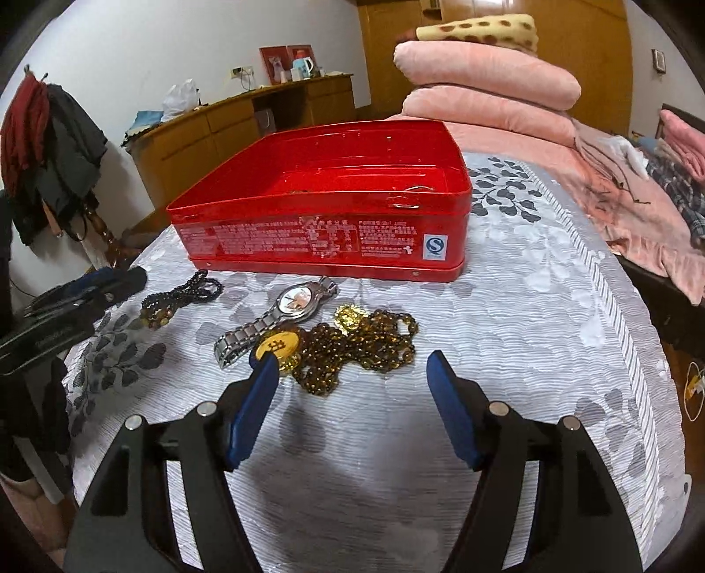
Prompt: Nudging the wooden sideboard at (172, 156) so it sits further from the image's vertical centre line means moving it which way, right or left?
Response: left

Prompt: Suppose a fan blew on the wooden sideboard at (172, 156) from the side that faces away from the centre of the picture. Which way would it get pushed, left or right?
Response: right

